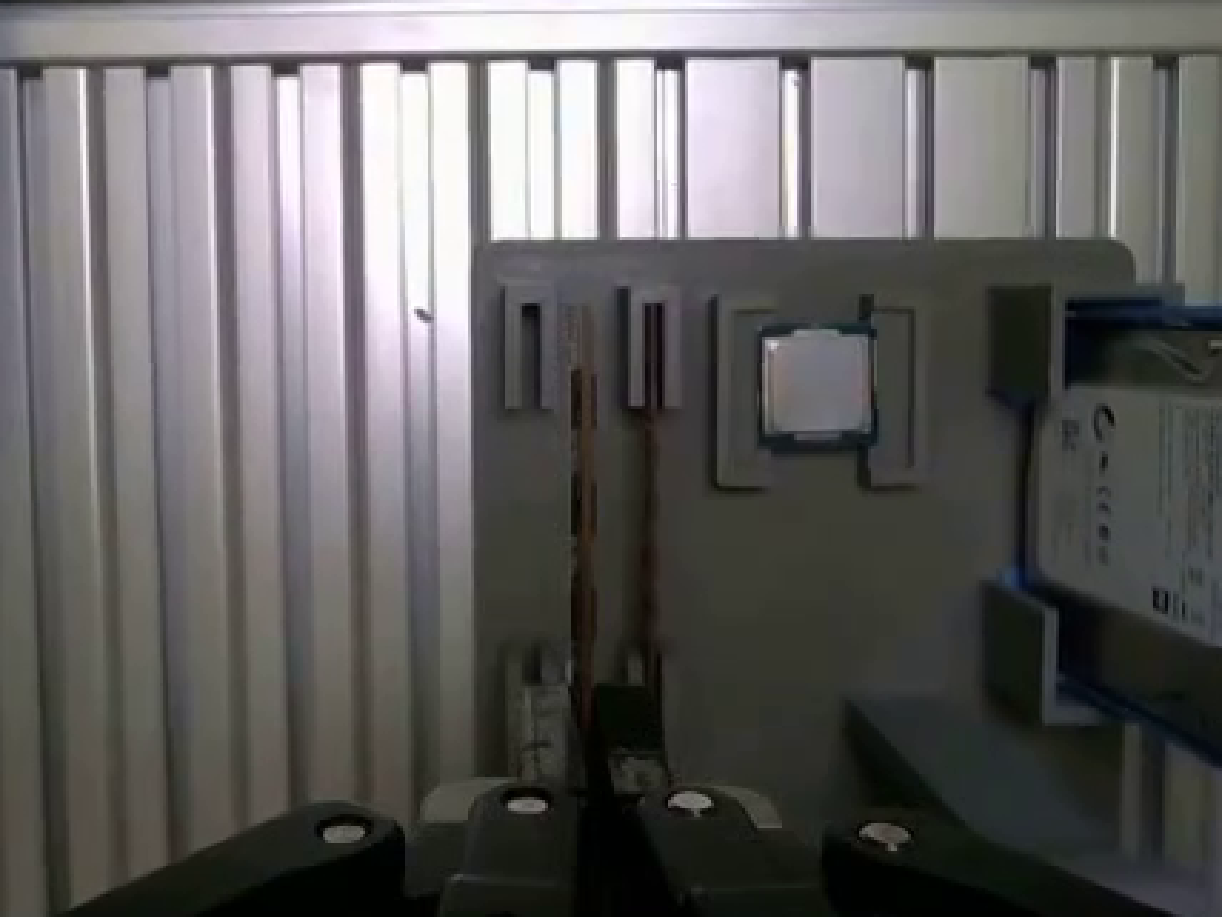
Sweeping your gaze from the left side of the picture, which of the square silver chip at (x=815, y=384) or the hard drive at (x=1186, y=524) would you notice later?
The hard drive

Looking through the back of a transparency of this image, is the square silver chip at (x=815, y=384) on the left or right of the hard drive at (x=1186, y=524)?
Right

